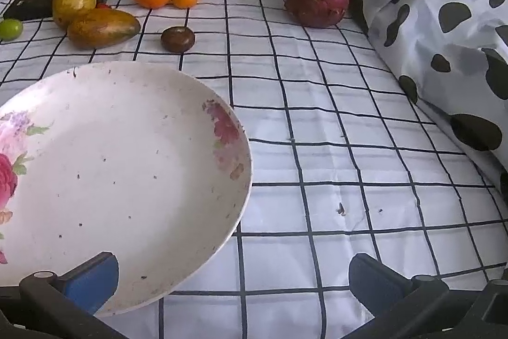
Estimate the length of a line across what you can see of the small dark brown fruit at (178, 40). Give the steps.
Actual size ≈ 3.4 cm
Edges: (160, 40), (195, 40)
Size in the image = 195 - 160 = 35 px
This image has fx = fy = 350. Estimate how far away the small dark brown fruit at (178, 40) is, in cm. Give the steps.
Distance = focal length · actual size / size in the image = 350 · 3.4 / 35 = 34.0 cm
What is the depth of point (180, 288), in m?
0.194
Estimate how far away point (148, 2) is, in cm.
37.8
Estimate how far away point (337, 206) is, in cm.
24.0
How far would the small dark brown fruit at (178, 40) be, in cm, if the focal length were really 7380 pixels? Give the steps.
Distance = focal length · actual size / size in the image = 7380 · 3.4 / 35 = 716.9 cm
